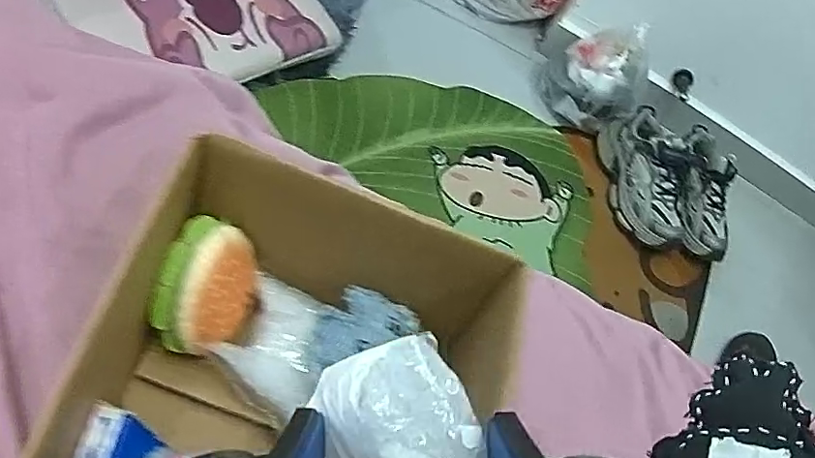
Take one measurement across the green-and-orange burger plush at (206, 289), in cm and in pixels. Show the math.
Real size ≈ 6.1 cm
Edges: (181, 353), (232, 226)
Size in pixels = √((232 − 181)² + (353 − 226)²) = 137 px
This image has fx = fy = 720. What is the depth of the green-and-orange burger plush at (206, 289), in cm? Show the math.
Depth = focal length × real size / size in pixels = 720 × 6.1 / 137 = 32.1 cm
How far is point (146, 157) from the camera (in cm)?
37.2
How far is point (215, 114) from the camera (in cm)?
40.9
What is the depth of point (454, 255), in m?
0.313
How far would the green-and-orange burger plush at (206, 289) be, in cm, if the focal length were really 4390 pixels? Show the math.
Depth = focal length × real size / size in pixels = 4390 × 6.1 / 137 = 195.5 cm
